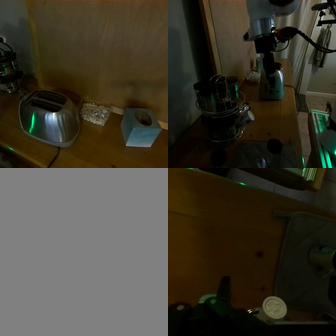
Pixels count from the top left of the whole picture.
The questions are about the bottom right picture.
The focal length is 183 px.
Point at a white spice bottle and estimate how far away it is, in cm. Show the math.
Position in the image: (274, 307)
Opposite edges: (262, 304), (284, 316)
Size in pixels = sqrt((284 - 262)**2 + (316 - 304)**2) = 25 px
Physical size ~ 4.0 cm
Depth = focal length * physical size / size in pixels = 183 * 4.0 / 25 = 29.3 cm
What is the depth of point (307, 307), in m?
0.422
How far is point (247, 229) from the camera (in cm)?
36.5
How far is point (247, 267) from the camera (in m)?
0.378
